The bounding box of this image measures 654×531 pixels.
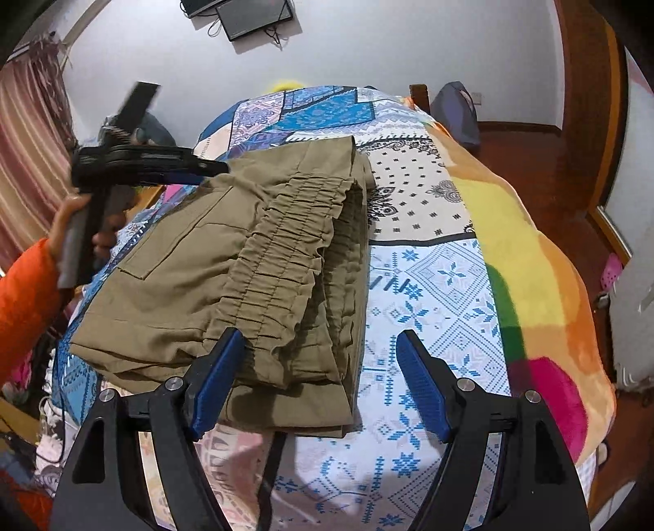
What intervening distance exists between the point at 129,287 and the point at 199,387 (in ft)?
0.387

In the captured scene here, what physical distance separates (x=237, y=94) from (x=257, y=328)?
169.1cm

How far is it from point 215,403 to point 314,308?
0.071 meters

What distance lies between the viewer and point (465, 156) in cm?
30.2

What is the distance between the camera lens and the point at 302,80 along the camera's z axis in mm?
1206

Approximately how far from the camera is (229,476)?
0.095 metres

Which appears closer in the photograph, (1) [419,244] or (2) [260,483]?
(2) [260,483]

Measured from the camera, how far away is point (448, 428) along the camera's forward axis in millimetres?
55

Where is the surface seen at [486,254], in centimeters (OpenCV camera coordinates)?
(13.4, -1.3, 16.9)

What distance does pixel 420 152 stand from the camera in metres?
0.294

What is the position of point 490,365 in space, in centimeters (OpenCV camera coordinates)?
(10.3, 5.6, 11.8)

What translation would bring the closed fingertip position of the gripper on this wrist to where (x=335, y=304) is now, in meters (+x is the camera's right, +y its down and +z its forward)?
(0.008, -0.017, 0.016)

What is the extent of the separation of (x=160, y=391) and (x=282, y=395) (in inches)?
2.61

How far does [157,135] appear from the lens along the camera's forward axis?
1.299m

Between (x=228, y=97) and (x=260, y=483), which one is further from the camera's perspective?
(x=228, y=97)

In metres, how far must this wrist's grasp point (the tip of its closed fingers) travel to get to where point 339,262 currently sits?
0.056

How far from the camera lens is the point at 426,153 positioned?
29.0cm

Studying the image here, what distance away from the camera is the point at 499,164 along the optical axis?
106.3 centimetres

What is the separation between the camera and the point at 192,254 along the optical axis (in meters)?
0.153

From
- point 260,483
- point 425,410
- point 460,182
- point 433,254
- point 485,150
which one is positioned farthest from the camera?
point 485,150

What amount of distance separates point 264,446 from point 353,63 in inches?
66.01

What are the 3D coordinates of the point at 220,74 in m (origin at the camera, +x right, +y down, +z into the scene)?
(-0.618, -1.235, 1.134)

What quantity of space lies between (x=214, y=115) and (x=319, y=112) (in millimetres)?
1281

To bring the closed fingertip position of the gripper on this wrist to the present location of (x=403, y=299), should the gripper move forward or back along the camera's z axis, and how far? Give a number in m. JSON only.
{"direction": "forward", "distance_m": 0.034}

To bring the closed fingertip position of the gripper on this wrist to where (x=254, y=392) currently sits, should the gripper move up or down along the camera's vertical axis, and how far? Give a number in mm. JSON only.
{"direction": "down", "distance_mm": 26}

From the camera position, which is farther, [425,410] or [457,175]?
[457,175]

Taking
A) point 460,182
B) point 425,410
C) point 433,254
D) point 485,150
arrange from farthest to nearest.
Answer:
point 485,150 > point 460,182 > point 433,254 > point 425,410
